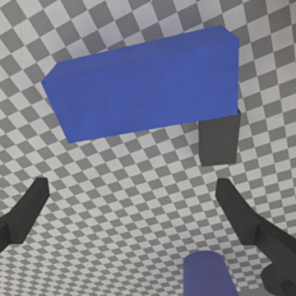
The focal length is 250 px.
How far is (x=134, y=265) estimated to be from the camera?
41.5 centimetres

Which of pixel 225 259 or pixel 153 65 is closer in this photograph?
pixel 153 65

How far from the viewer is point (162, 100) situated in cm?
19.1

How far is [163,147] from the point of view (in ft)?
0.903

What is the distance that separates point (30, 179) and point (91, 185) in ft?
0.245

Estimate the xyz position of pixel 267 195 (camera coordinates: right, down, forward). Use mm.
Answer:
(147, 59, 323)

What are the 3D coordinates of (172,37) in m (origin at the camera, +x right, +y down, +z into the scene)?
(0.019, -0.089, 0.205)

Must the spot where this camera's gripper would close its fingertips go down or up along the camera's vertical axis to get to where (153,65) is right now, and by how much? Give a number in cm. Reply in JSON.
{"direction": "up", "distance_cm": 7.9}

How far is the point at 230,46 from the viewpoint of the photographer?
16.9 centimetres

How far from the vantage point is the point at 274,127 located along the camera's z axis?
26.4 cm

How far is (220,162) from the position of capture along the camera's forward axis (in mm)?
266

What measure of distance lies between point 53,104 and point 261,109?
19.1 centimetres

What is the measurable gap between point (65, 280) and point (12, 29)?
0.418 m

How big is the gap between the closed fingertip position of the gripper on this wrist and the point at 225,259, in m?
0.333

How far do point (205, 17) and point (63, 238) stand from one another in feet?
1.118

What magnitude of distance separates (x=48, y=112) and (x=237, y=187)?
23.4cm

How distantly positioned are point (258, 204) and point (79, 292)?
365mm

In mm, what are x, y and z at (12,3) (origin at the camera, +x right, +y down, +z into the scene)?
(-107, -113, 191)

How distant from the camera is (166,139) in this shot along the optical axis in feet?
0.885

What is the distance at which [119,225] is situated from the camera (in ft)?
1.163

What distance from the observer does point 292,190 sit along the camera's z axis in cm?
31.8
